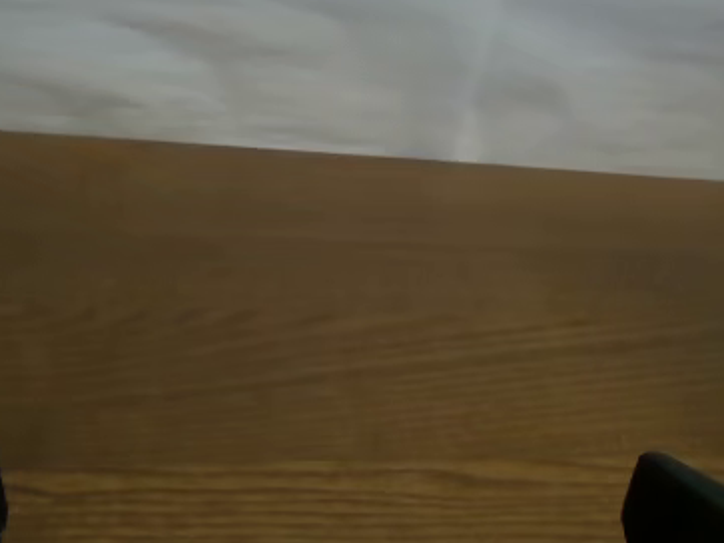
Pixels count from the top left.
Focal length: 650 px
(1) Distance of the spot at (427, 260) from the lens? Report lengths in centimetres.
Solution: It's about 50.5 cm away.
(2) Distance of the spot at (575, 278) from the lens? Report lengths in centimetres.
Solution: It's about 52.3 cm away.
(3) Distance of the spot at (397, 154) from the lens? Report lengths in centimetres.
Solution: It's about 66.6 cm away.
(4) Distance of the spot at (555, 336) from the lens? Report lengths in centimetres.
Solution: It's about 45.2 cm away.
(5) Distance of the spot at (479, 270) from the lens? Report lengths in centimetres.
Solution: It's about 50.6 cm away.
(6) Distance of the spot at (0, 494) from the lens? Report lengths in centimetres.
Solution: It's about 9.7 cm away.
